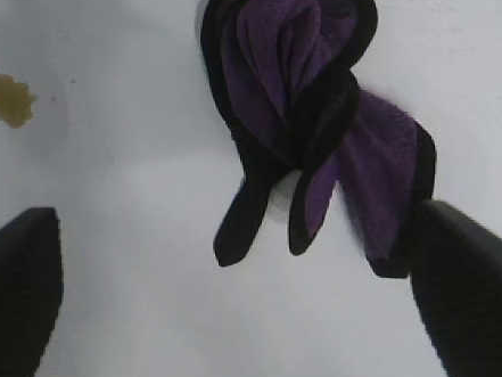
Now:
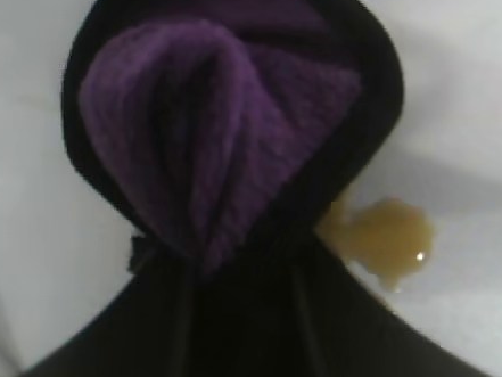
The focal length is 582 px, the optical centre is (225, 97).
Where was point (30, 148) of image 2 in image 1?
out of view
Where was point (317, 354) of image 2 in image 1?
on the gripper
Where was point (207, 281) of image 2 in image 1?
on the gripper
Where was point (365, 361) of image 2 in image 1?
on the gripper
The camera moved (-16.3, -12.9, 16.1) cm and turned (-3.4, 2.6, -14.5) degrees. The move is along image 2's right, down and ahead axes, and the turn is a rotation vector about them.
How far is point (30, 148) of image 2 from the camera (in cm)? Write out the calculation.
Same point in image 1: out of view, so can't triangulate
Depth ~ 15.2 cm
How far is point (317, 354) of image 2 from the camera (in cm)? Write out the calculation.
Same point in image 1: it moves with the camera, so can't triangulate
Depth ~ 6.9 cm
